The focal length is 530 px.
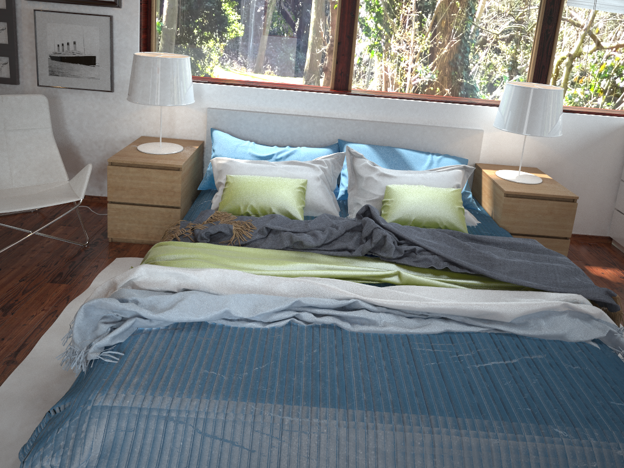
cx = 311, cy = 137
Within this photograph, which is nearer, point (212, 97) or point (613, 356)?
point (613, 356)

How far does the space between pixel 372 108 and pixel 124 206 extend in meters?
1.69

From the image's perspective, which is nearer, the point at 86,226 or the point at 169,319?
the point at 169,319

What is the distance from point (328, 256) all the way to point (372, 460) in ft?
3.23

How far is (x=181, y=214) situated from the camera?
315 centimetres

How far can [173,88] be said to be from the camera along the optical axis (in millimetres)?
3115

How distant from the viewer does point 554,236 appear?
3113 millimetres

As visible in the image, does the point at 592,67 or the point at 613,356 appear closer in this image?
the point at 613,356

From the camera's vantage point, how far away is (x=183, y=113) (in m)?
3.62

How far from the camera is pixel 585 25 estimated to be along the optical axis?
142 inches

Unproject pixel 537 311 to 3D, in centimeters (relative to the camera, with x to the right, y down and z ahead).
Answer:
(85, 65, 200)

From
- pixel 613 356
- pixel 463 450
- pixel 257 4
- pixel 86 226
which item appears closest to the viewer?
pixel 463 450

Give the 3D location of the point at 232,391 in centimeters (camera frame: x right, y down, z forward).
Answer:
(-24, 75, 158)

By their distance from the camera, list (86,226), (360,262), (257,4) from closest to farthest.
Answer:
(360,262) < (86,226) < (257,4)

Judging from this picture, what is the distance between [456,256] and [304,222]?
0.70 m

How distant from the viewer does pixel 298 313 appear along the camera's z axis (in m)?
1.94

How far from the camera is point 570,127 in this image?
3.61m

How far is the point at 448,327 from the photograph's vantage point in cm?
196

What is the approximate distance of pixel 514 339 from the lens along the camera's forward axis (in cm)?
197

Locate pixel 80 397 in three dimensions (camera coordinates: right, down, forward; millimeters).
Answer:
(-670, 753, 1540)

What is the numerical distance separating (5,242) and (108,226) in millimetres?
571

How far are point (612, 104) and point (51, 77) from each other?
3.85 m

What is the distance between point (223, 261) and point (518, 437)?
1226mm
